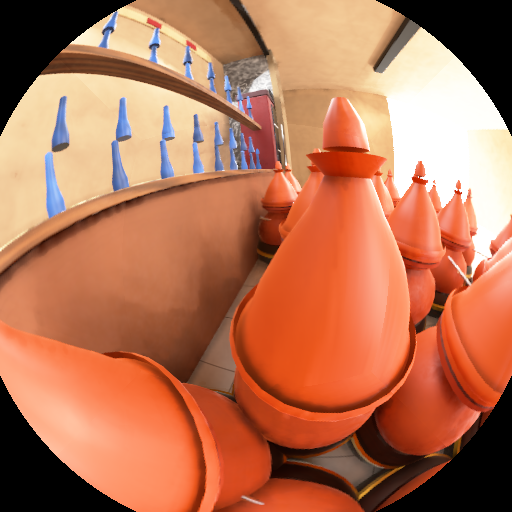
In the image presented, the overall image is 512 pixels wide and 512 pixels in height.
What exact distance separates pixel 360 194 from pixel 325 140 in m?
0.086

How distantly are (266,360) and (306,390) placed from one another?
8.1 centimetres

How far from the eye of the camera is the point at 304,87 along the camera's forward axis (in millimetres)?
3409

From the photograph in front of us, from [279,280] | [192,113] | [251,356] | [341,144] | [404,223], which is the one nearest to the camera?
[341,144]

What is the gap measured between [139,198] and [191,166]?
198.2 cm

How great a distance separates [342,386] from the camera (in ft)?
0.549

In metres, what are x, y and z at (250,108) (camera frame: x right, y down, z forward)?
(-0.087, -2.333, 1.982)

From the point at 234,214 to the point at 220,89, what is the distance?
3.414 meters

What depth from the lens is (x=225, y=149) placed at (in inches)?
115.80

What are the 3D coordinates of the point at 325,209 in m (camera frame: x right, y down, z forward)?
(0.088, -0.059, 0.198)

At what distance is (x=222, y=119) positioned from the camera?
8.675 feet

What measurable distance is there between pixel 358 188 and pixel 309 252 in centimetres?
10.4

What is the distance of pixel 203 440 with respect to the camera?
0.129 meters

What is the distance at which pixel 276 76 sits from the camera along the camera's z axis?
2011 mm

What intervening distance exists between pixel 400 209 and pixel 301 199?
516mm

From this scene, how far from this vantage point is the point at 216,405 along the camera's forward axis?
33.2cm

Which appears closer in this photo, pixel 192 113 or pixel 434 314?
pixel 434 314

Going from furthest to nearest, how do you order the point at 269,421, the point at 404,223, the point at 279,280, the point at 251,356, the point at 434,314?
the point at 434,314 → the point at 404,223 → the point at 269,421 → the point at 251,356 → the point at 279,280

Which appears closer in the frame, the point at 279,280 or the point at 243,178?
the point at 279,280

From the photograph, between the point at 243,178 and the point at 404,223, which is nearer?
the point at 404,223

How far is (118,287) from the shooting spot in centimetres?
43.5

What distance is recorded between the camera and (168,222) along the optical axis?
661 mm

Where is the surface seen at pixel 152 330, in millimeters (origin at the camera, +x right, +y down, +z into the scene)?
(-429, 309, 568)
